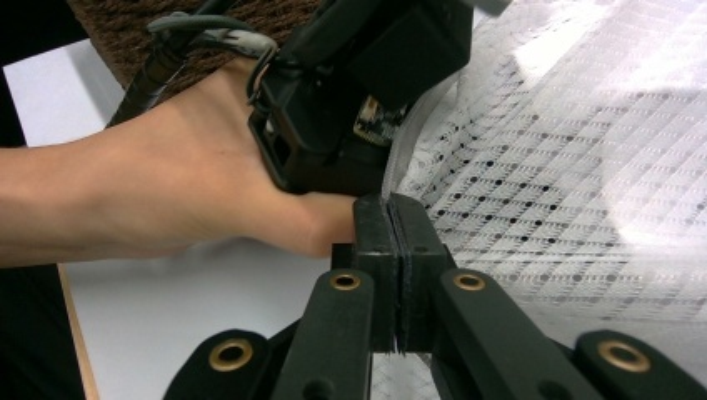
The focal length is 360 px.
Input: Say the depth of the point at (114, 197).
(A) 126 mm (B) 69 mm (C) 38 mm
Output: A
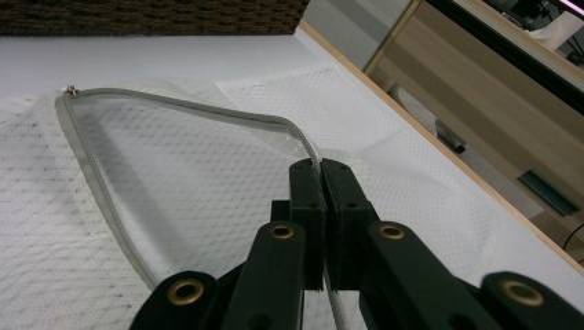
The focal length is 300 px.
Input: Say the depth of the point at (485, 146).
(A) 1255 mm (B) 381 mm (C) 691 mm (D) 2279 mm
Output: A
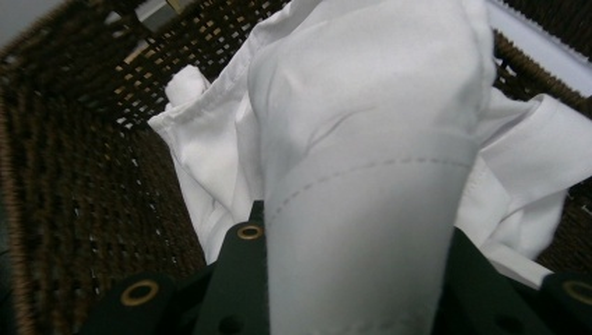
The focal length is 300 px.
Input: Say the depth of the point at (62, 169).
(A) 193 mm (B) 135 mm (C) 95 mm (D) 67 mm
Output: A
